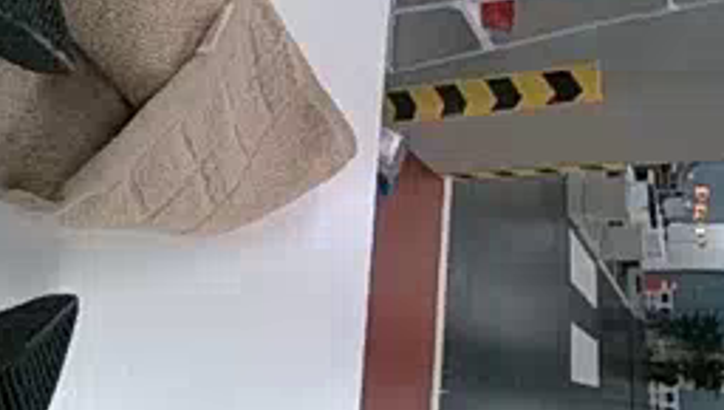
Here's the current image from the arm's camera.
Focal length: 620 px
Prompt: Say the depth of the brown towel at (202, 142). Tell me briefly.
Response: Approximately 0.9 feet.

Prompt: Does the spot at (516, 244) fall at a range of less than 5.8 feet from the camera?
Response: No

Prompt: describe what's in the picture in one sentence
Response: A folded tan towel lies on a white surface between dark ridged gripper fingers, with a sideways view of a street-like scene on the right.

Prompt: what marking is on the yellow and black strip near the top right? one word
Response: chevrons

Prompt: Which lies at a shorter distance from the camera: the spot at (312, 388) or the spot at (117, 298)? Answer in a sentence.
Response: The spot at (117, 298) is closer to the camera.

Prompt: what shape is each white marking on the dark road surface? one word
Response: rectangular

